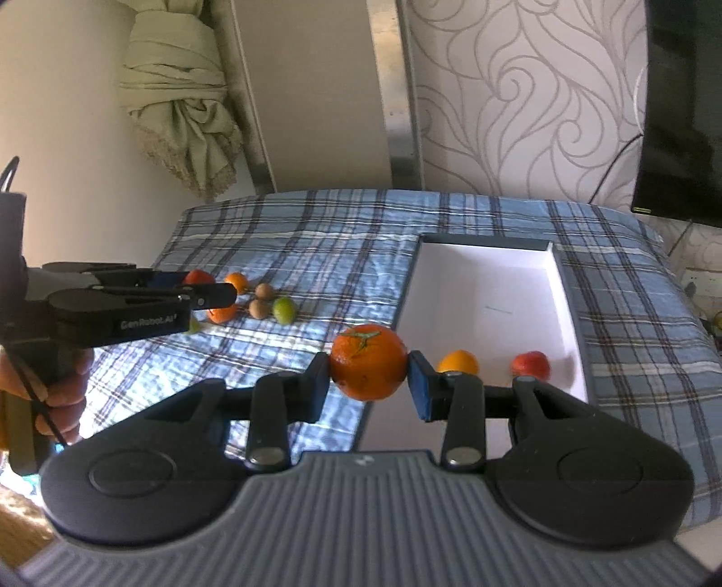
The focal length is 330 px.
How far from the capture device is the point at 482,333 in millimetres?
324

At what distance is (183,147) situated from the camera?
0.58 m

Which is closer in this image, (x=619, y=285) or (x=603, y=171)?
(x=619, y=285)

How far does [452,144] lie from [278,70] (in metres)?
0.40

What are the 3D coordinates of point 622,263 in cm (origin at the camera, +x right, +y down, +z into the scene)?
(36.1, -2.0, 37.3)

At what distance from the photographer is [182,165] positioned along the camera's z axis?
1.936ft

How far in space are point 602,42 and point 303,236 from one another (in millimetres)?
689

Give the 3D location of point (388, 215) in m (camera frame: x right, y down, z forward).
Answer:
(0.036, -0.102, 0.546)

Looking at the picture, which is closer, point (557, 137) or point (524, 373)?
point (524, 373)

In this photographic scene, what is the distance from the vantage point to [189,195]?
71.3 cm

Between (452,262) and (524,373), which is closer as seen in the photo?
(524,373)

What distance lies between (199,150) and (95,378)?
0.50m

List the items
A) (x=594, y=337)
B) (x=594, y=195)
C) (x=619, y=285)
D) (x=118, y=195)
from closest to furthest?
(x=594, y=337)
(x=619, y=285)
(x=118, y=195)
(x=594, y=195)

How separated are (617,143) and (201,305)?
29.95 inches

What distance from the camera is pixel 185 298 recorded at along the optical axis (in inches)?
6.84

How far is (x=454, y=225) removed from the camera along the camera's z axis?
509mm

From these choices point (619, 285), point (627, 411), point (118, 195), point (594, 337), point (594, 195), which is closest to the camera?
point (627, 411)

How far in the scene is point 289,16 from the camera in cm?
49.8

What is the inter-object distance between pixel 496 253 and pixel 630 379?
0.23 meters

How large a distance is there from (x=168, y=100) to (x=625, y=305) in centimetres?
84.1

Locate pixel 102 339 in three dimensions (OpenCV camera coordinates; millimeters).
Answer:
(-130, 30, 125)

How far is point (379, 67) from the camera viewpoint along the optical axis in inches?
20.78

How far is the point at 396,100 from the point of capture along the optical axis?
22.04 inches
